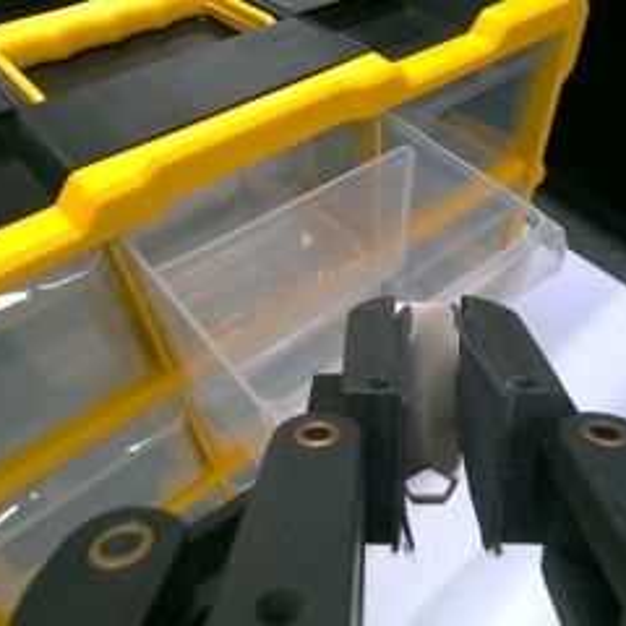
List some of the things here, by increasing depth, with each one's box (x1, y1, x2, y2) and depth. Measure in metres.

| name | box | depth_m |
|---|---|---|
| clear plastic drawer | [125, 117, 563, 454] | 0.223 |
| clear plastic drawer | [396, 42, 553, 172] | 0.297 |

